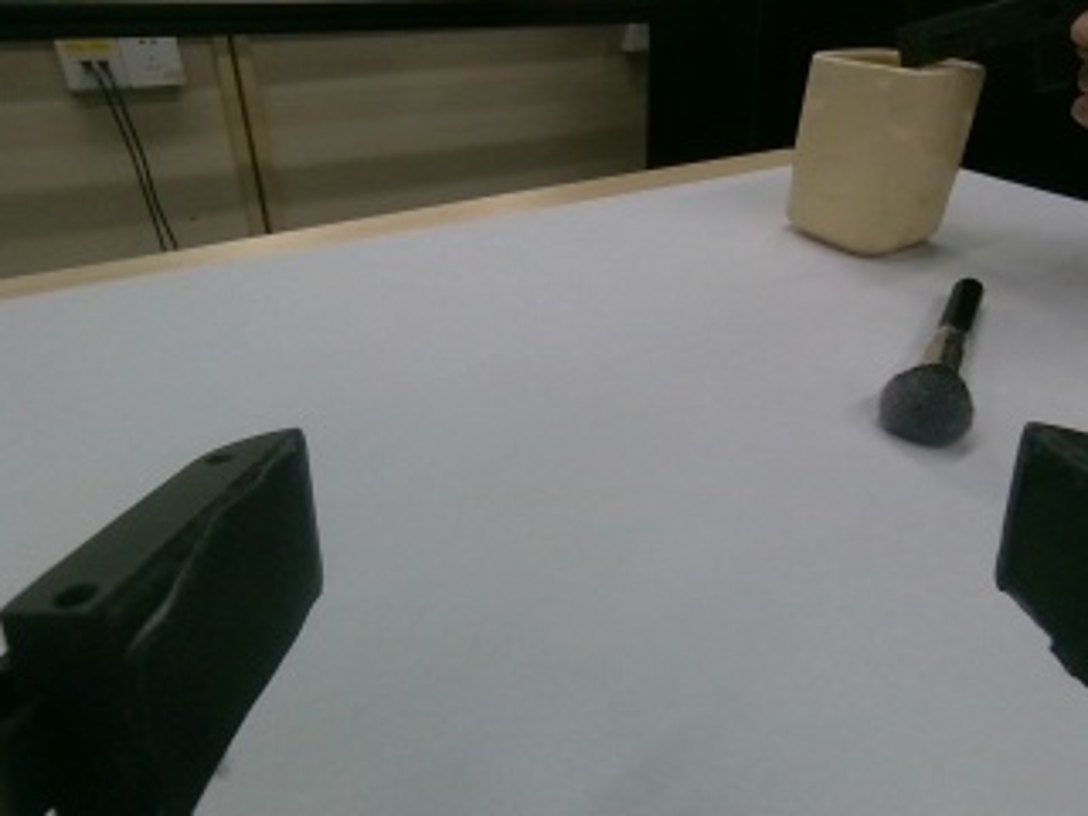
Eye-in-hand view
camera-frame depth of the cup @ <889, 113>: 16.2in
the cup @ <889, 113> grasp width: 3.7in
